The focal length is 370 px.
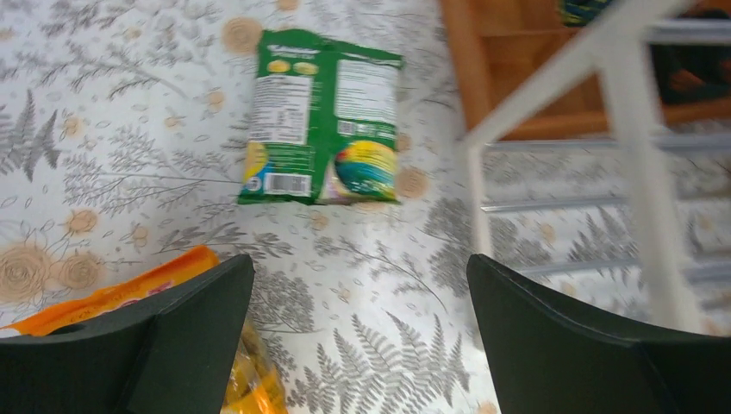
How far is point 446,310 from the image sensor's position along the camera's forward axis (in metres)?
0.327

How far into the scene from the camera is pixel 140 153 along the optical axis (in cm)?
30.9

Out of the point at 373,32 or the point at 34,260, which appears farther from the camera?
the point at 373,32

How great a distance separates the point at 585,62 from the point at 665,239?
9.5 centimetres

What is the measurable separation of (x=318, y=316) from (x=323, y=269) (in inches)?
1.55

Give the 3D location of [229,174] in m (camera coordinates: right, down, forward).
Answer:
(-0.118, -0.031, 0.317)

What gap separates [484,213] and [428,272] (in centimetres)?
7.1

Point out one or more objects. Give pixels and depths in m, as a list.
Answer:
- green bag (320, 129): 0.305 m

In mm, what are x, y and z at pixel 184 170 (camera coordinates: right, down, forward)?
(-155, -35, 312)

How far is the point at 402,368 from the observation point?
31.3 cm

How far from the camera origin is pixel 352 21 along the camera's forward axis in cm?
35.9

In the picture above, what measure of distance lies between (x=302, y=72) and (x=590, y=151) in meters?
0.296

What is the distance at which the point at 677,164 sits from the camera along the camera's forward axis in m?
0.391

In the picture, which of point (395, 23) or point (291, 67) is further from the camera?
point (395, 23)

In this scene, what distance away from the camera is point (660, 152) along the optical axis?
0.157 meters

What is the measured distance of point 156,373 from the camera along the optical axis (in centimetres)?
7.9

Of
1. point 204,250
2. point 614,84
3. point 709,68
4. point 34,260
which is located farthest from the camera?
point 709,68

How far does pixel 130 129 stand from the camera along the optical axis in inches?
12.22
